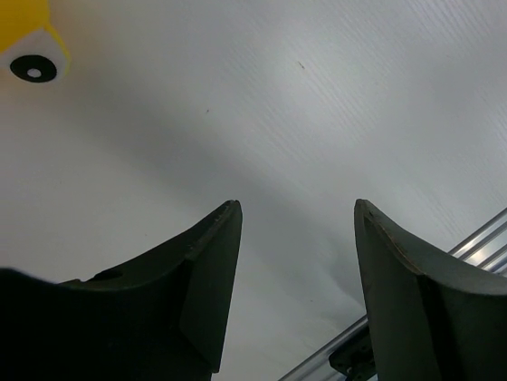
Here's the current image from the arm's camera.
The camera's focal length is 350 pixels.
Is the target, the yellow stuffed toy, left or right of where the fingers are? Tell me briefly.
Left!
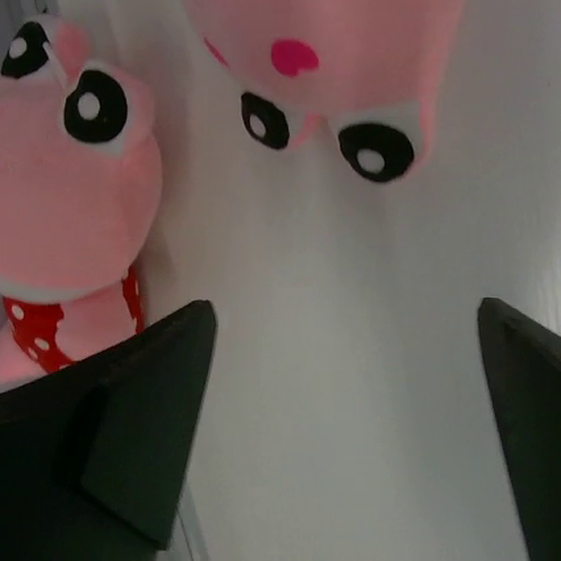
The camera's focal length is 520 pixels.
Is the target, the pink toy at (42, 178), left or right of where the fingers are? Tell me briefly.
Left!
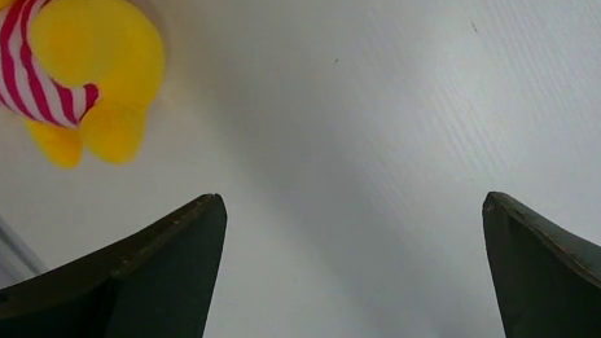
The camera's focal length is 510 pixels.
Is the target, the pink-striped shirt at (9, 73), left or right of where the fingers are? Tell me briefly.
Left!
